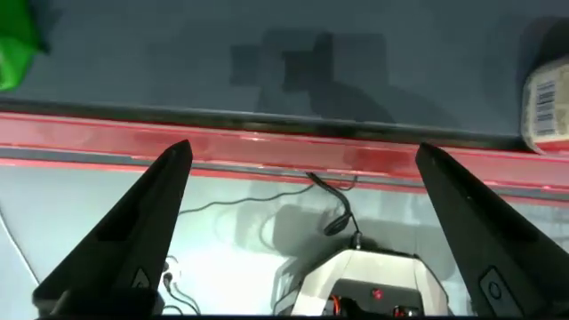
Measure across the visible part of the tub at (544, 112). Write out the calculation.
True size: about 4.9 cm
Edge pixels: (544, 65), (544, 153)
Size in the image = 153 - 65 = 88 px
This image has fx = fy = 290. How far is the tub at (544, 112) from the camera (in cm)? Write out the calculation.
Depth = focal length * true size / size in the image = 290 * 4.9 / 88 = 16.1 cm
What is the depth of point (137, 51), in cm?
17.2
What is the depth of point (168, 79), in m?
0.171
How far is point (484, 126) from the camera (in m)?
0.170
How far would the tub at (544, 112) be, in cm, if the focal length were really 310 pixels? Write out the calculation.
Depth = focal length * true size / size in the image = 310 * 4.9 / 88 = 17.3 cm
